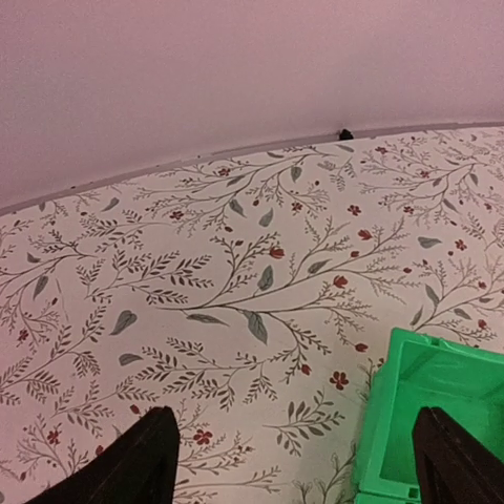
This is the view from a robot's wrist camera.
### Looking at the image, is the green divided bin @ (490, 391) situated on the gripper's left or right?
Right.

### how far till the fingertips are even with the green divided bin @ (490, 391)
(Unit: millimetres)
It's 129 mm.

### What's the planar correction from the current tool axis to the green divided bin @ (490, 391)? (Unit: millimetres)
You'd move 176 mm to the right and 148 mm down.

